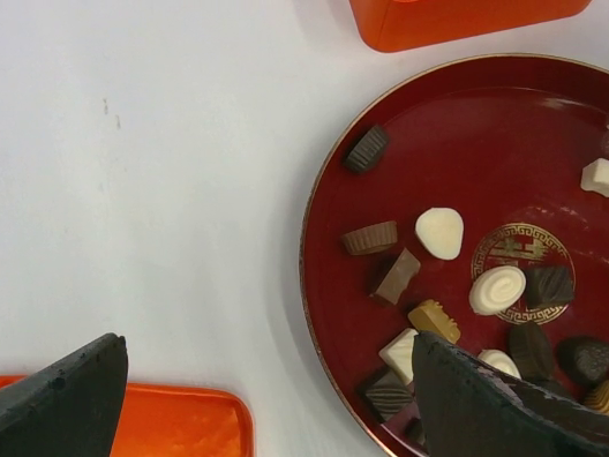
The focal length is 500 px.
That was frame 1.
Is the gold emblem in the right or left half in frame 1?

Right

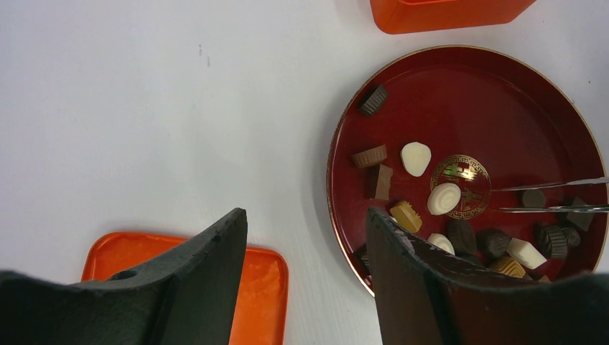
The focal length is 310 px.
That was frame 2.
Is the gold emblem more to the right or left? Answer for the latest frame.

Right

